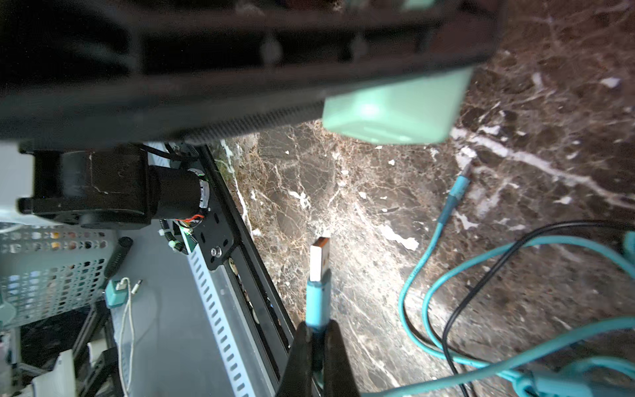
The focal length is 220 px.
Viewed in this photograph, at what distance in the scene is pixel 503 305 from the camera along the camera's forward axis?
13.7 centimetres

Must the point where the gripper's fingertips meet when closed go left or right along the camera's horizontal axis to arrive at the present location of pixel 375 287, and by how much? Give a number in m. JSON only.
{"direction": "right", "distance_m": 0.049}

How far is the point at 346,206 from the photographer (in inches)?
7.82

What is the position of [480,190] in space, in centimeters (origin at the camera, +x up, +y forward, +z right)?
(0.8, 14.5, 10.9)

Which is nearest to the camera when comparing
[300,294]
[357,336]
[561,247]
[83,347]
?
[561,247]

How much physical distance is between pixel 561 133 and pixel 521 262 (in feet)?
0.236

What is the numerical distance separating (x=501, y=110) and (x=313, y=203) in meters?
0.153

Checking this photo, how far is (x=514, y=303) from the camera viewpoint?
0.134 meters

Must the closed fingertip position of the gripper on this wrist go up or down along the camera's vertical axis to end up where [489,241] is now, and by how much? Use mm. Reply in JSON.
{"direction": "up", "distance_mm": 29}

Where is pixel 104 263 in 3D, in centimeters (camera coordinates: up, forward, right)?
(-12.3, 49.3, -46.7)

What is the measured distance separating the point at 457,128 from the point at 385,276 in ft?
0.372

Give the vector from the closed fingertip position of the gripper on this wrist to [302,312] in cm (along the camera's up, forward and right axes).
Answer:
(-5.0, 12.7, -1.3)

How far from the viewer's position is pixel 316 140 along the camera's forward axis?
21.9 cm

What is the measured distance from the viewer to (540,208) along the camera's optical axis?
129mm

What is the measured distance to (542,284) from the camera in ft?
0.419

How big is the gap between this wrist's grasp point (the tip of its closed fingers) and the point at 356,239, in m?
0.106

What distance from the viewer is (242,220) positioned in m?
0.280

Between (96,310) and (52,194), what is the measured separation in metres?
0.526

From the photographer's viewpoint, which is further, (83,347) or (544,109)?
(83,347)

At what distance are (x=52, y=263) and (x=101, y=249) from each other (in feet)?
0.233

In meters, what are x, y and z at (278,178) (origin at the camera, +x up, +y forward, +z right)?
(0.026, 0.245, -0.040)

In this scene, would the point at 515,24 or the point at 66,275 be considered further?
the point at 66,275

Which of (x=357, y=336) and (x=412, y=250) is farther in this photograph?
(x=357, y=336)

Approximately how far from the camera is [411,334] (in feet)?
0.531

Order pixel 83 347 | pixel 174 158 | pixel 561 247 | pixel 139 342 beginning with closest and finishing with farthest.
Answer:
pixel 561 247 → pixel 174 158 → pixel 139 342 → pixel 83 347

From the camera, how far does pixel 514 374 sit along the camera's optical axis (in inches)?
4.86

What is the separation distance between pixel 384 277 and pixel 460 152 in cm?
10.1
